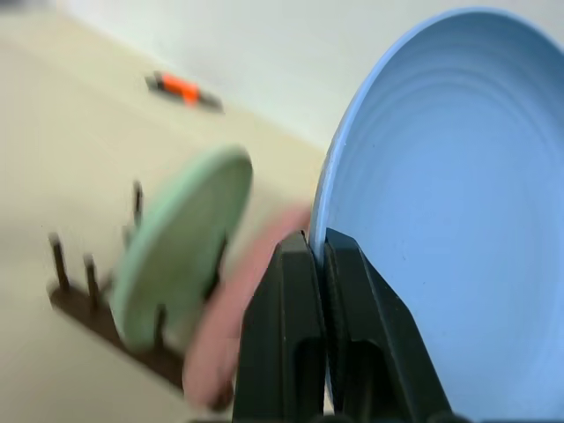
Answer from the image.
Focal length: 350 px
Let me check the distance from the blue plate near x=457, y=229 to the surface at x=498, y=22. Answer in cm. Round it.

8

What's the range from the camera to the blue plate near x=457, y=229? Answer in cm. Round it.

15

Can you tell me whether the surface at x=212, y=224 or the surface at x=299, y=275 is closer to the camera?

surface at x=299, y=275

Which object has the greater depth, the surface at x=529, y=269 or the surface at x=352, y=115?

surface at x=529, y=269

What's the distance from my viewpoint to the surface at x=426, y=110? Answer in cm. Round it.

14

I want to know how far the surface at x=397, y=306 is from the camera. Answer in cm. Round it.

7

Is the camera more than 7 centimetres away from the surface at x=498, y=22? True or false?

True

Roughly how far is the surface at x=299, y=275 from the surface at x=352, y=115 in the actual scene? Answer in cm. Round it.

5

